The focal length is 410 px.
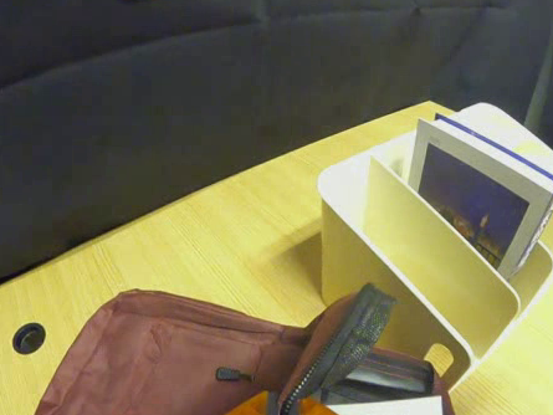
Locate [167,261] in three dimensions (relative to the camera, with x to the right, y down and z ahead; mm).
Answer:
(-162, 89, 566)

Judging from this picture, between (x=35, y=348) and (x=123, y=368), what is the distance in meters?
0.238

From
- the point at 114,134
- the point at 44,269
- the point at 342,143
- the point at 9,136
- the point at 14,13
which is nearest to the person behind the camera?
the point at 14,13

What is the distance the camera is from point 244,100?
566 millimetres

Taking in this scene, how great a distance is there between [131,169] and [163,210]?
13.0 centimetres

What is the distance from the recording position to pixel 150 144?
1.732 ft

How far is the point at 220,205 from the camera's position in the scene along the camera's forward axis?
653mm

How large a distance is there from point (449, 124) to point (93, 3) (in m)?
0.391

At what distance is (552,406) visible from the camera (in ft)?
1.072

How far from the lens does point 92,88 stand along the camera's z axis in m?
0.410

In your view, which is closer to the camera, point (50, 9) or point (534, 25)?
point (50, 9)

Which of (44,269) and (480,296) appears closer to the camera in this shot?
(480,296)

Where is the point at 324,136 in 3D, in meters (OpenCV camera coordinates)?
(0.094, -0.158, 0.757)

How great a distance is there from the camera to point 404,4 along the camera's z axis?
23.14 inches

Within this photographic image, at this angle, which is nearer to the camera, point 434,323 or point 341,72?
point 434,323

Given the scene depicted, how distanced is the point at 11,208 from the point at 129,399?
334 mm

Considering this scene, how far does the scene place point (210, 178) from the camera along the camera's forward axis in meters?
0.658

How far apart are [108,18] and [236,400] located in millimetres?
457

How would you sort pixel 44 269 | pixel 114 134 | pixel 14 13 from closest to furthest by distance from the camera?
pixel 14 13 → pixel 114 134 → pixel 44 269

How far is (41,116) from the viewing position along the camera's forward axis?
1.282ft

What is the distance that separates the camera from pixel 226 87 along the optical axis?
530mm

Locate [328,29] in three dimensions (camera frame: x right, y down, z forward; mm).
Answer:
(79, -310, 548)

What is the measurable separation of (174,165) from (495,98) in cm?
104.0
